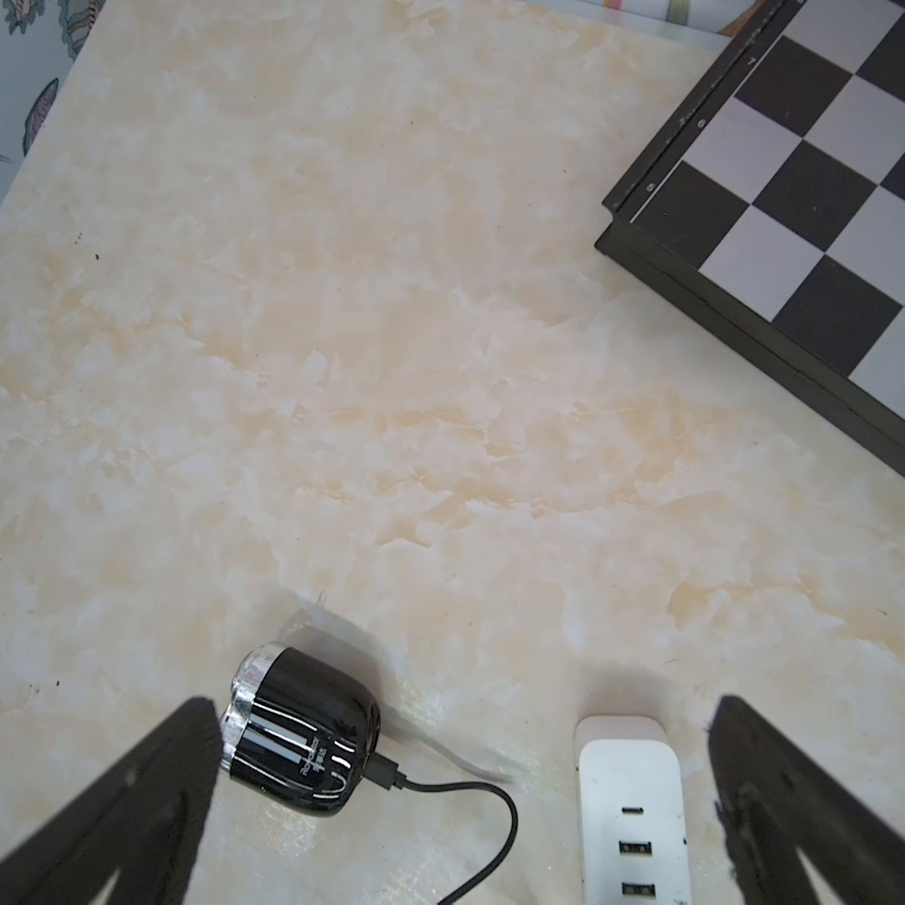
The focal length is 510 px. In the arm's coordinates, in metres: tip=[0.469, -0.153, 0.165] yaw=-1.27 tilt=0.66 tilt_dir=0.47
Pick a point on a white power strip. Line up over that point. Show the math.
White power strip: pixel (631, 786)
Going straight down, the gripper lands at: (507, 614)
Gap right in the picture: about 0.050 m
Gap up in the picture: about -0.058 m
Picture right, in the arm's axes = (cos(yaw), sin(yaw)) = (cos(-1.27), sin(-1.27)) = (0.296, -0.955)
Picture up, in the arm's axes = (-sin(yaw), cos(yaw)) = (0.955, 0.296)
Move = gap right * picture right + gap up * picture up = 0.050 * (0.296, -0.955) + (-0.058) * (0.955, 0.296) = (-0.041, -0.065) m
Goal = tip + move = (0.469, -0.153) + (-0.041, -0.065) = (0.428, -0.218) m
Distance to move = sqrt((-0.041)^2 + (-0.065)^2) = 0.077 m
Lined up already (within 0.02 m)? 0.077 >= 0.02, so no
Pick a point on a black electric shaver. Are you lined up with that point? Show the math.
Black electric shaver: pixel (299, 721)
Going straight down, the gripper lands at: (507, 614)
Gap right in the picture: about -0.090 m
Gap up in the picture: about -0.040 m
Picture right, in the arm's axes = (cos(yaw), sin(yaw)) = (cos(-1.27), sin(-1.27)) = (0.296, -0.955)
Picture up, in the arm's axes = (-sin(yaw), cos(yaw)) = (0.955, 0.296)
Move = gap right * picture right + gap up * picture up = -0.090 * (0.296, -0.955) + (-0.040) * (0.955, 0.296) = (-0.065, 0.074) m
Goal = tip + move = (0.469, -0.153) + (-0.065, 0.074) = (0.404, -0.079) m
Distance to move = sqrt((-0.065)^2 + 0.074^2) = 0.098 m
Lined up (within 0.02 m)? 0.098 >= 0.02, so no
